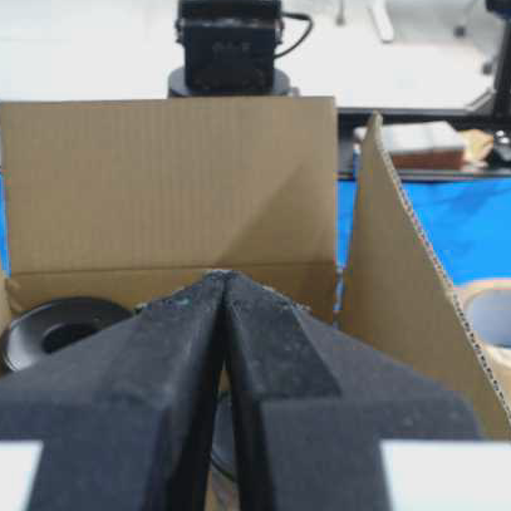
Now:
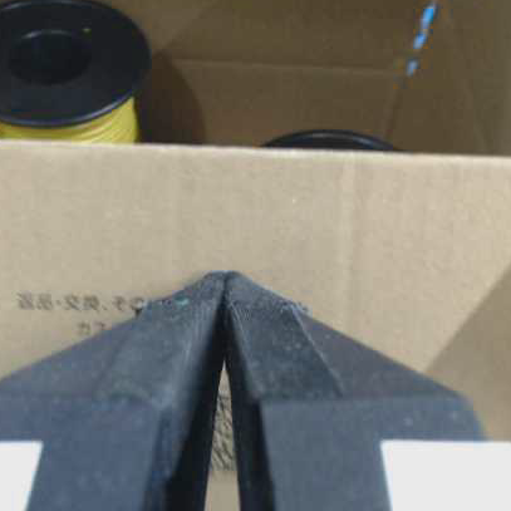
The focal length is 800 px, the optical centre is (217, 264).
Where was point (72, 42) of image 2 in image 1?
[86, 327]
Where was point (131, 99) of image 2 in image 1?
hidden
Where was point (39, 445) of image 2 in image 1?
on the gripper
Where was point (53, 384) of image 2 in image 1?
on the gripper
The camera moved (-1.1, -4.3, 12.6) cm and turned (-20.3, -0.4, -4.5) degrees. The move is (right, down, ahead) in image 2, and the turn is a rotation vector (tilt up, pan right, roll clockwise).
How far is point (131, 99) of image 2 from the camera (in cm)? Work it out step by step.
In image 1: hidden, so can't triangulate
Depth by eye ≈ 32.5 cm
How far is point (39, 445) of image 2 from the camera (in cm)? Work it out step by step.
In image 1: it moves with the camera, so can't triangulate
Depth by eye ≈ 7.2 cm
